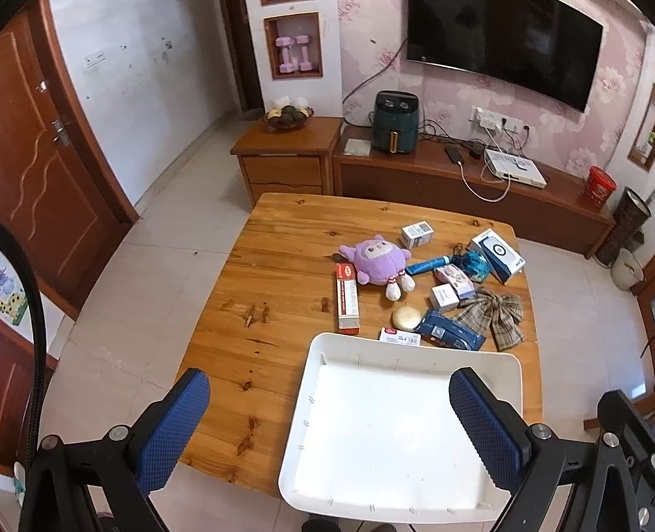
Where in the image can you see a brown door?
(29, 172)

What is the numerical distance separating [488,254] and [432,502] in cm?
48.2

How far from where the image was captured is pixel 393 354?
0.405 meters

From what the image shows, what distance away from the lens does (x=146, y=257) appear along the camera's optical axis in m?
1.438

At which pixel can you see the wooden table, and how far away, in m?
[279,275], 0.563 m

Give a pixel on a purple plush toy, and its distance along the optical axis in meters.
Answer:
[380,259], 0.510 meters

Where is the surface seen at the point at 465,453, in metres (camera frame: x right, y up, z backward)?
(0.216, -0.284, -0.337)

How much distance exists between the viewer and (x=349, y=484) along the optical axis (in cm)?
32.7

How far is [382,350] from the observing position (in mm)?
404

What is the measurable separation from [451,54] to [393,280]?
50.80 inches

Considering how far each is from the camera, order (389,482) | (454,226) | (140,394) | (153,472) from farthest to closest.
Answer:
(140,394) > (454,226) > (389,482) > (153,472)

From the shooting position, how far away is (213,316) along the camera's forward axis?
0.511 metres

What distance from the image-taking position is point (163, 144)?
180.3 centimetres

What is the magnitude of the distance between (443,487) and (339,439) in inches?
7.23

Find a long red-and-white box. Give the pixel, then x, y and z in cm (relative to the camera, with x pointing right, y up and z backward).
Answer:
[347, 296], at (3.4, -5.3, -49.7)

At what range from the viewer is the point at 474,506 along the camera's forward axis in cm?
27.2

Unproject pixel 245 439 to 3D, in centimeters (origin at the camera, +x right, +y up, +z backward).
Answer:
(-12.7, -26.5, -37.3)

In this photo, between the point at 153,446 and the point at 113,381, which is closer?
the point at 153,446

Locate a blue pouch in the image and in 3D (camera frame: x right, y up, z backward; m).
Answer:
[450,335], at (0.211, -0.115, -0.451)

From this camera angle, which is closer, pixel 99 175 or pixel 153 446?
pixel 153 446

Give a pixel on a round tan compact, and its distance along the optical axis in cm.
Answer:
(406, 317), 47.5 cm

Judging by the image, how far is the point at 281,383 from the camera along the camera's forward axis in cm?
43.0

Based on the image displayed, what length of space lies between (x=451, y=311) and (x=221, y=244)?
126.3 cm
